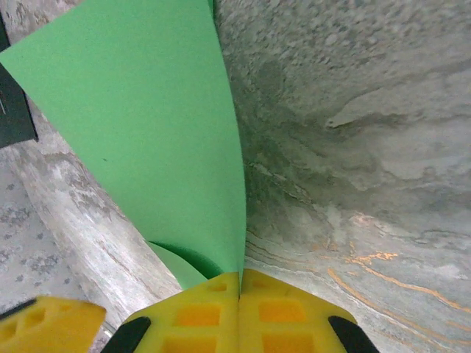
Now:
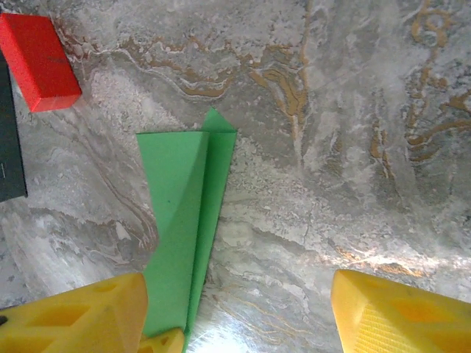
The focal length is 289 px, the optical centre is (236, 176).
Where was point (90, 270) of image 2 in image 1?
[120, 228]
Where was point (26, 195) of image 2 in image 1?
[36, 139]
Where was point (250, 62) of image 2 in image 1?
out of view
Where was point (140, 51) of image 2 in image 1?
out of view
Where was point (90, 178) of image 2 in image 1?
hidden
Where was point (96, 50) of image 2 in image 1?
out of view
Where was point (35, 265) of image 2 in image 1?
[60, 222]
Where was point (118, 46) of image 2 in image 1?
out of view
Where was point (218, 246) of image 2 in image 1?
[369, 181]
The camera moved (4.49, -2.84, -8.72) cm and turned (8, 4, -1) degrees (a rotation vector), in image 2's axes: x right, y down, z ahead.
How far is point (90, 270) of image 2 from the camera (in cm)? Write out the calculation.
Match in image 1: (120, 228)
Lens distortion: small
Without the rotation = (120, 228) rotated by (-8, -4, 1) degrees = (90, 271)
Parallax in y = 271 - 270 = 1 px, too small to triangulate
Depth by eye ≈ 33.3 cm
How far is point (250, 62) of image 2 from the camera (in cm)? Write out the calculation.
Match in image 1: out of view, so can't triangulate
Depth by eye ≈ 12.3 cm
